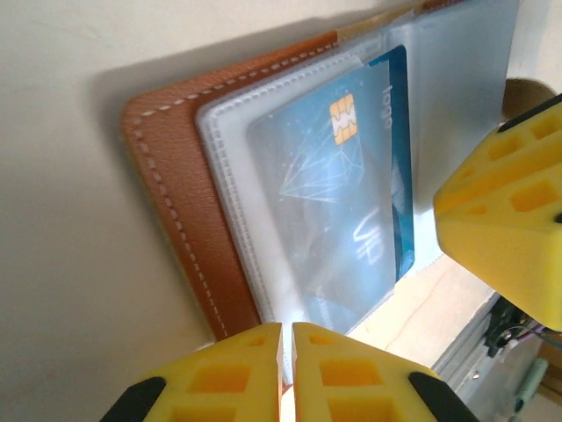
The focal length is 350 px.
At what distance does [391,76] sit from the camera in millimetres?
94

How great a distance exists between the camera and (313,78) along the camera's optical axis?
7.9cm

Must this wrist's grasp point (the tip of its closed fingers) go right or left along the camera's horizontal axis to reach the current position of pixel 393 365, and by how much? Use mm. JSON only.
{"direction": "right", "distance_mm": 20}

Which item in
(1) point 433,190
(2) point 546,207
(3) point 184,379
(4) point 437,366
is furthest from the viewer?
(4) point 437,366

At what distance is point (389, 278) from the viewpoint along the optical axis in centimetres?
13.0

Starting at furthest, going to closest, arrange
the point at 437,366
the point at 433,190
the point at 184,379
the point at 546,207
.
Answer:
the point at 437,366
the point at 433,190
the point at 546,207
the point at 184,379

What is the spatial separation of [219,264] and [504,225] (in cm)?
7.4

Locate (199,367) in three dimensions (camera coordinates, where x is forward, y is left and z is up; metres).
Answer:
(0.068, 0.016, -0.031)

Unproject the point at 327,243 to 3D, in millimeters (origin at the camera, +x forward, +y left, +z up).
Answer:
(100, -13, -9)

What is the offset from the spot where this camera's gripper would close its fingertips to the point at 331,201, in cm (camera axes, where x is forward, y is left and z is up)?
(0.2, -1.2, 3.7)

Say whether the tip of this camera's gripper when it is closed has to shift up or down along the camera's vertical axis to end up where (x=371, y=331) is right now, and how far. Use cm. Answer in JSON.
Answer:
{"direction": "down", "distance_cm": 2.2}

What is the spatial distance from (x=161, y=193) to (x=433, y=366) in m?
0.256

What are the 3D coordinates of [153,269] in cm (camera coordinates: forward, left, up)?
(7.8, 2.9, -1.3)

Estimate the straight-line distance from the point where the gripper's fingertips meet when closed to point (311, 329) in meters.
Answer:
0.013

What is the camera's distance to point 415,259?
0.457ft

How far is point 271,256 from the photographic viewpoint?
88 mm

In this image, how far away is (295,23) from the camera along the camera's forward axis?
0.083m

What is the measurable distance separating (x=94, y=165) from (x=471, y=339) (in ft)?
1.115

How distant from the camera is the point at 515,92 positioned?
16.3 cm

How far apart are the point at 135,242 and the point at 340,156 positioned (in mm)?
54

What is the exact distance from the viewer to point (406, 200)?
0.390 ft

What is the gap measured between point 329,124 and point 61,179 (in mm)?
59

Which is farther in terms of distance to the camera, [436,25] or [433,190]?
[433,190]

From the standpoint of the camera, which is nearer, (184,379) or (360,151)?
(184,379)

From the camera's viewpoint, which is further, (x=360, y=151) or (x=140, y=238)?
(x=360, y=151)

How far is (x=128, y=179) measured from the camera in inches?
2.70
